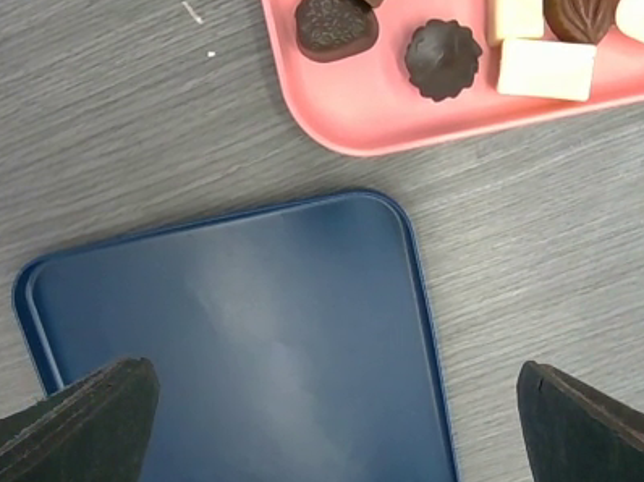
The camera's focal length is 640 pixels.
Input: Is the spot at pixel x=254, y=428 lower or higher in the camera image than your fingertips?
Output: Lower.
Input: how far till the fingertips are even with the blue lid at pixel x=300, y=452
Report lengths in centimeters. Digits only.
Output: 6.1
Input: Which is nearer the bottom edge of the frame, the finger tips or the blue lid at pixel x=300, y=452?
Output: The blue lid at pixel x=300, y=452.
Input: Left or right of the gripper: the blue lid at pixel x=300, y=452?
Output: left
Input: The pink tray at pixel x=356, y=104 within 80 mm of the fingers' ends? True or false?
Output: False.
